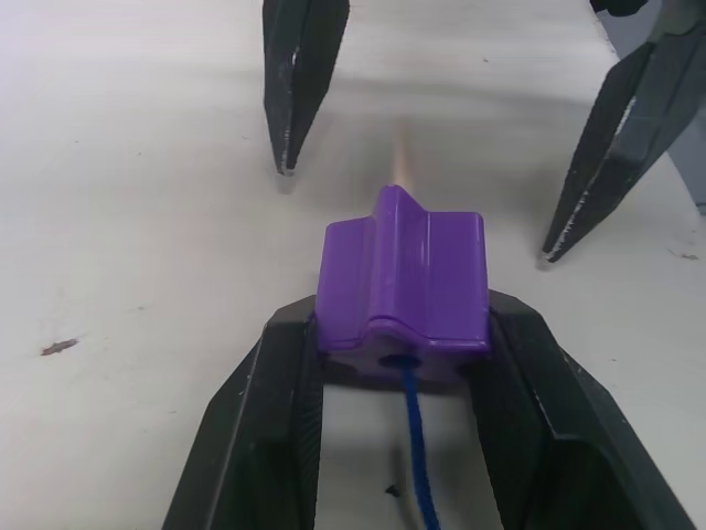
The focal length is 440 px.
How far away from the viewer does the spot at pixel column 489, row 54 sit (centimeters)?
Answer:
Its depth is about 17 centimeters.
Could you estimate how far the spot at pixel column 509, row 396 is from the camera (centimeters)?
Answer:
I'd estimate 7 centimeters.
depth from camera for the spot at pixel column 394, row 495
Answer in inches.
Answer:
Roughly 3 inches.
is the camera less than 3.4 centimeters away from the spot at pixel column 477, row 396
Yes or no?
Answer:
no
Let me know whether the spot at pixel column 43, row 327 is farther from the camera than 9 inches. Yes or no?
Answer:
no
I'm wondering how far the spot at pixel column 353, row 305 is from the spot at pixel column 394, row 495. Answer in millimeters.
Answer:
I get 37 millimeters.
